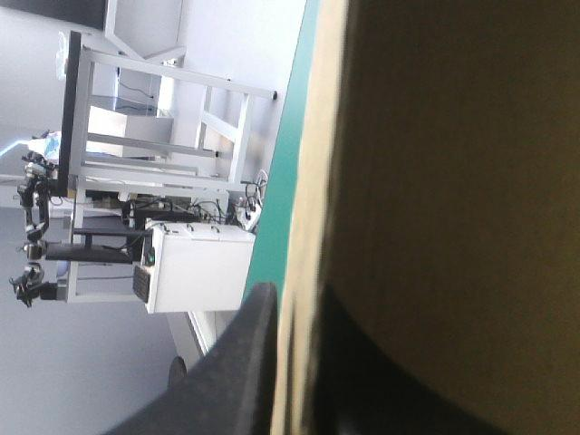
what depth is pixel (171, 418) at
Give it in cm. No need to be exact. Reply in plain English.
The depth of pixel (171, 418) is 6 cm.
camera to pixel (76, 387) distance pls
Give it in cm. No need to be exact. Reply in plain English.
In camera coordinates, pixel (76, 387) has a depth of 257 cm.
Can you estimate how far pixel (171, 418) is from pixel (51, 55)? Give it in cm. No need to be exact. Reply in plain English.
From pixel (51, 55) to pixel (171, 418) it is 396 cm.
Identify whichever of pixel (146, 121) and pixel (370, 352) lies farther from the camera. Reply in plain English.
Between pixel (146, 121) and pixel (370, 352), the one lying at greater depth is pixel (146, 121).
